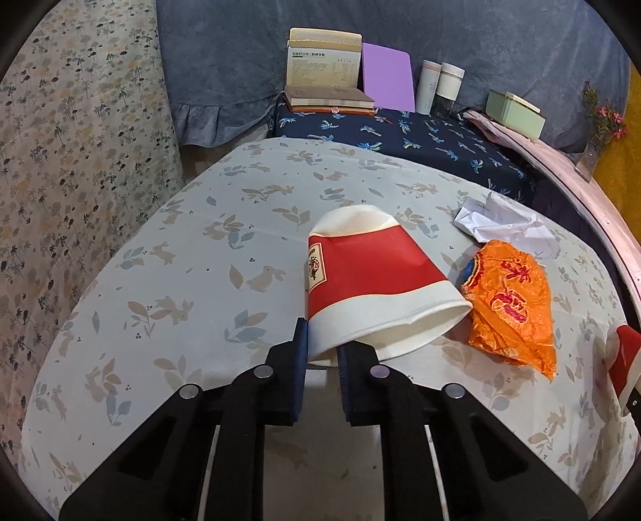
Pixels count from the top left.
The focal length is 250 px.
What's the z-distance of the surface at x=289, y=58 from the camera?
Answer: 489 millimetres
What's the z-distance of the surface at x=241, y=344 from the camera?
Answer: 129 millimetres
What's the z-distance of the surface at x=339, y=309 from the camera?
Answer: 111 millimetres
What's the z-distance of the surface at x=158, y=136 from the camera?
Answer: 421 millimetres
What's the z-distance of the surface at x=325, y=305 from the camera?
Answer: 116 millimetres
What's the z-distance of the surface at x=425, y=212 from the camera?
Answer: 226 millimetres
